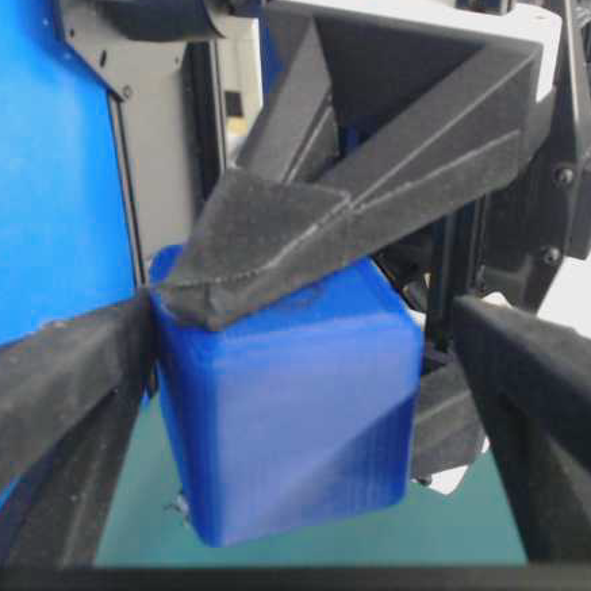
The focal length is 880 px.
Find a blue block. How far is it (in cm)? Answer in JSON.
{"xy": [287, 405], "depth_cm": 13.9}
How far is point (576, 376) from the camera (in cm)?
10.6
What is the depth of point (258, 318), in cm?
14.1
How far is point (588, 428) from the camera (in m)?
0.10
